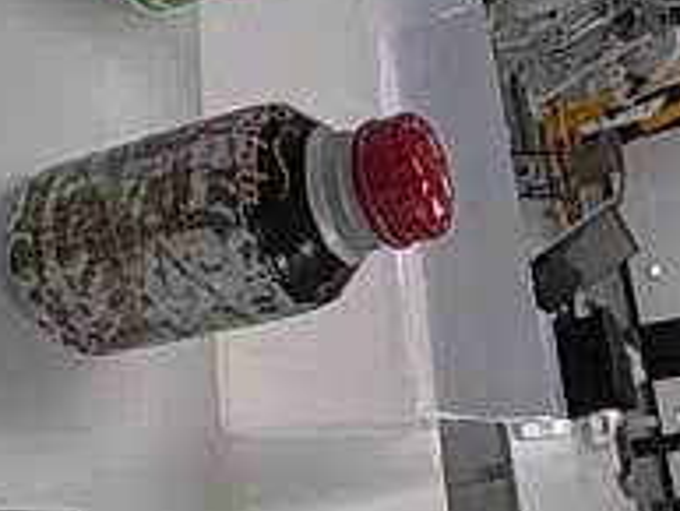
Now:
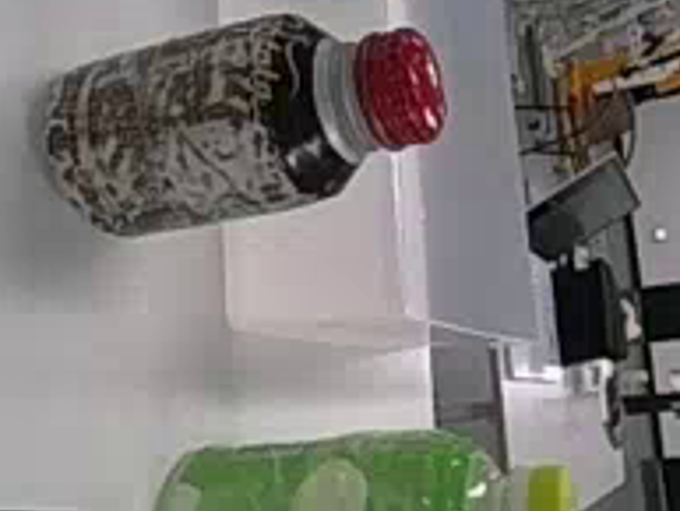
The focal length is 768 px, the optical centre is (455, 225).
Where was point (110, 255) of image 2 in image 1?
[87, 375]
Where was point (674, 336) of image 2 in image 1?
[677, 373]
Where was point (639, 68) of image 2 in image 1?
[623, 108]
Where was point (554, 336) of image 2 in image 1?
[561, 388]
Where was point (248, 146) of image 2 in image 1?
[236, 256]
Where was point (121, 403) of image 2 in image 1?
out of view
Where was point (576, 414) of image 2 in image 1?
[588, 468]
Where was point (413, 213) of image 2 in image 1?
[413, 283]
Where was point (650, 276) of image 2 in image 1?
[648, 313]
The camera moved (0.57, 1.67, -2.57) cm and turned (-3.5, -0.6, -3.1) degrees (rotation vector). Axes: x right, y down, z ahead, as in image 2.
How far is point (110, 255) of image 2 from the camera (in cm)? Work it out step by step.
Same point in image 1: (87, 375)
Lens distortion: small
With the camera's turn undone = (87, 375) rotated by (3.5, 0.6, 3.1) degrees = (94, 307)
Disparity in y = 307 − 255 = 52 px
Pixels from centre = 307 − 225 = 82 px
Depth = (focal length × move down − pixels from centre × move ahead) ÷ disparity = (768 × 1.67 − 82 × (-2.57)) ÷ 52 = (1282.56 − (-210.74)) ÷ 52 = 1493.3 ÷ 52 = 28.7 cm
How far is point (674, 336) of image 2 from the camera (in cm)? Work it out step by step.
Same point in image 1: (677, 373)
Lens distortion: small
With the camera's turn undone = (677, 373) rotated by (3.5, 0.6, 3.1) degrees = (676, 337)
Disparity in x = 676 − 674 = 2 px, too small to triangulate
Depth by eye ≈ 795.4 cm
